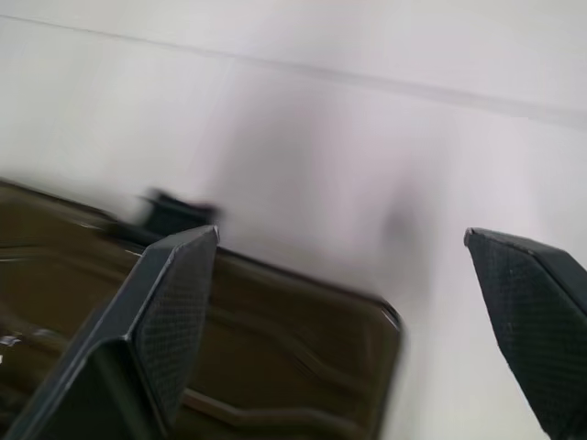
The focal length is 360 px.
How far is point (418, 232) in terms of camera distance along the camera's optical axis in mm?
153

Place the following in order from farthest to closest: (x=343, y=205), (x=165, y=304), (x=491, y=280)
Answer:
(x=343, y=205)
(x=491, y=280)
(x=165, y=304)

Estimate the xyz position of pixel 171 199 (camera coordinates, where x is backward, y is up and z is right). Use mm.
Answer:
(-171, 9, -56)

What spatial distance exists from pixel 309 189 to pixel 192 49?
0.380 feet

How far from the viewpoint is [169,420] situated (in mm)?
67

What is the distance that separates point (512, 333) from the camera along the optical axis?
78mm

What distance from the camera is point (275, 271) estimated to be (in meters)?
0.149

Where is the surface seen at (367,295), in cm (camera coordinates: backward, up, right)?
(-14.1, -3.0, 3.1)

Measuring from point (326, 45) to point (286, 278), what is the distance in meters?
0.135

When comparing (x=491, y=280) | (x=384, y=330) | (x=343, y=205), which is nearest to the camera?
(x=491, y=280)

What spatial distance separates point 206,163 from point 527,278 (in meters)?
0.144

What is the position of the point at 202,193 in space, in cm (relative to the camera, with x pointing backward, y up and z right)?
(-17.2, 1.2, -4.1)

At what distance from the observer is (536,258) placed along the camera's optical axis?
2.81 inches

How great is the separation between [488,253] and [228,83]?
16.0 cm

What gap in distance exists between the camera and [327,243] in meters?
0.155

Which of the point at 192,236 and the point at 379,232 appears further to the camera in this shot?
the point at 379,232

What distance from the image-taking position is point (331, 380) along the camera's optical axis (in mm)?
128

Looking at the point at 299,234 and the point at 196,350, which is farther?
the point at 299,234

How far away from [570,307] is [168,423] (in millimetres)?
75

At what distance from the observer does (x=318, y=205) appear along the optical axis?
0.538 ft

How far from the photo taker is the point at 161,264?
2.72 inches

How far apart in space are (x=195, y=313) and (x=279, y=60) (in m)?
0.163

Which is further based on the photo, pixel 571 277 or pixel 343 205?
pixel 343 205
